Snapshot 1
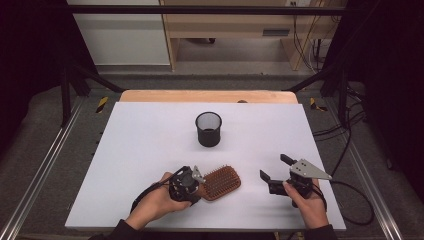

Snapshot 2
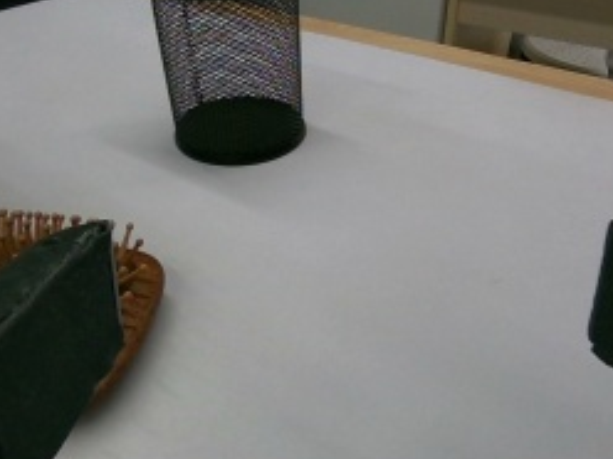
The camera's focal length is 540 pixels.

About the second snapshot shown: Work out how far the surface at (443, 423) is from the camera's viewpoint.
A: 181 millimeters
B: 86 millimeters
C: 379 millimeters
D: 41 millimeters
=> A
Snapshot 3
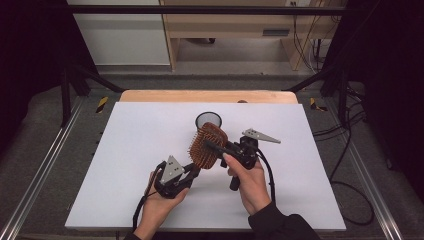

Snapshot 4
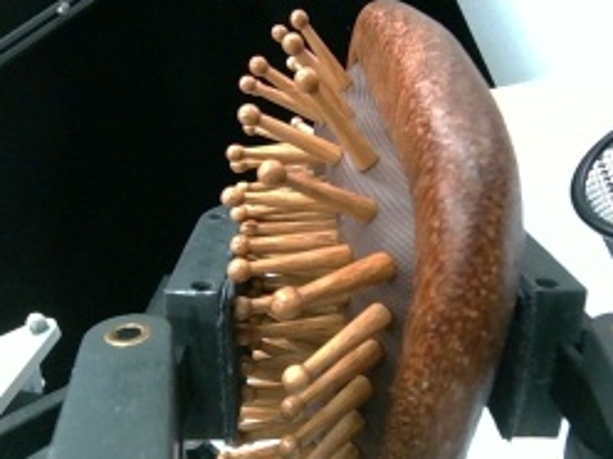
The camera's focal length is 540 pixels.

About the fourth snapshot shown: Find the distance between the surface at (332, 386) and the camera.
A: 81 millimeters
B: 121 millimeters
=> A
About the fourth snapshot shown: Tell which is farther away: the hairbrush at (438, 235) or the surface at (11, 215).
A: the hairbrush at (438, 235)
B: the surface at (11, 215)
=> B
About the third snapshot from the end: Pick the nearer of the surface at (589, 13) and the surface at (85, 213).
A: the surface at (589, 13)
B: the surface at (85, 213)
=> B
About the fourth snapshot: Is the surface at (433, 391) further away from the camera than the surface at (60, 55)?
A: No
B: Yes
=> A
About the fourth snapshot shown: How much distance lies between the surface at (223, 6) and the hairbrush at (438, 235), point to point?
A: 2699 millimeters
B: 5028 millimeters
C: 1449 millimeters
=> C
